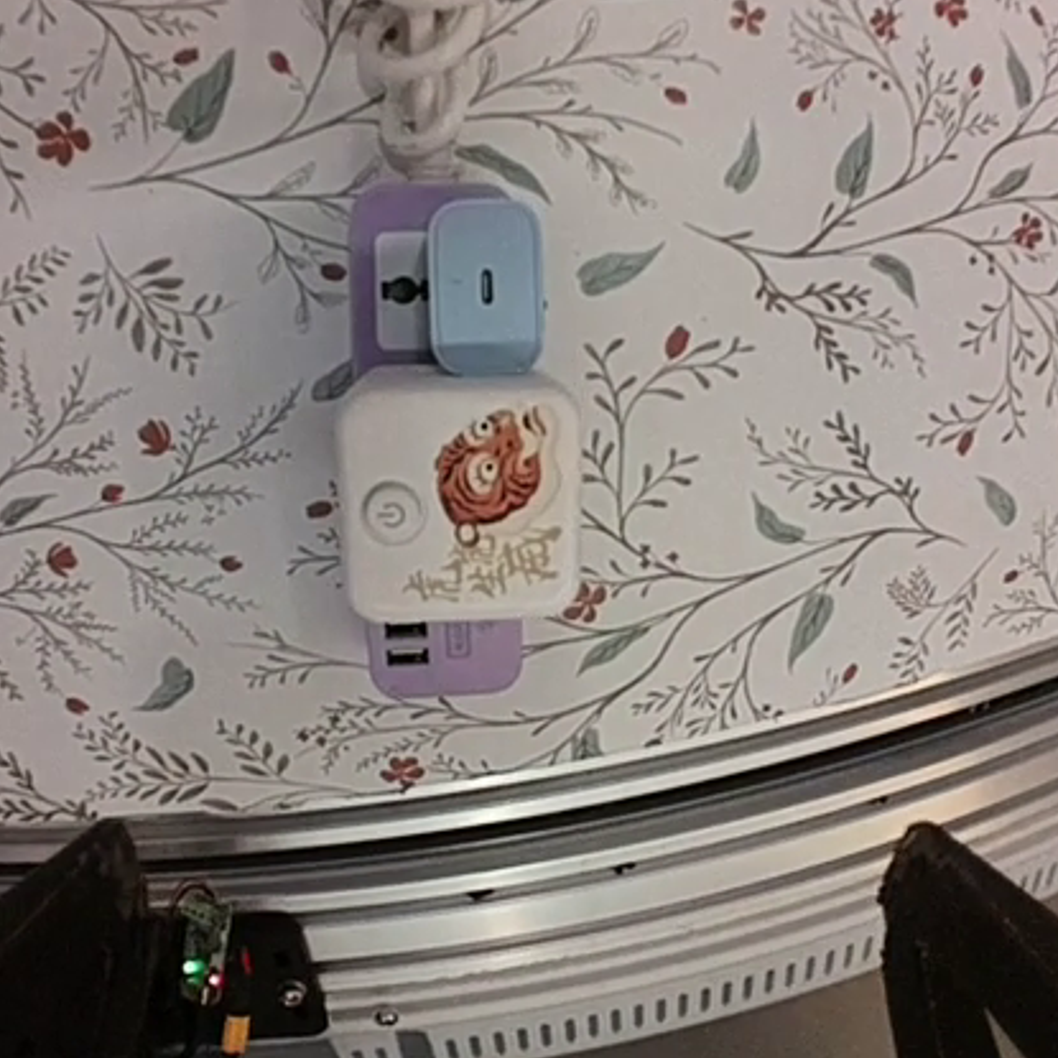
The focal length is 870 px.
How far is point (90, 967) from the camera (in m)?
0.078
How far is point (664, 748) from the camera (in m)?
0.321
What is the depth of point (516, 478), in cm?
19.7
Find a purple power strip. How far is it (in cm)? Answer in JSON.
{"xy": [414, 659], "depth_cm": 26.7}
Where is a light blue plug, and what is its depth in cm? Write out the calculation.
Position in the image: (483, 238)
Edge pixels: (429, 288), (541, 288)
Size in pixels = 541 − 429 = 112 px
True size ≈ 2.7 cm
Distance = focal length × true size ÷ size in pixels = 870 × 2.7 ÷ 112 = 21.0 cm
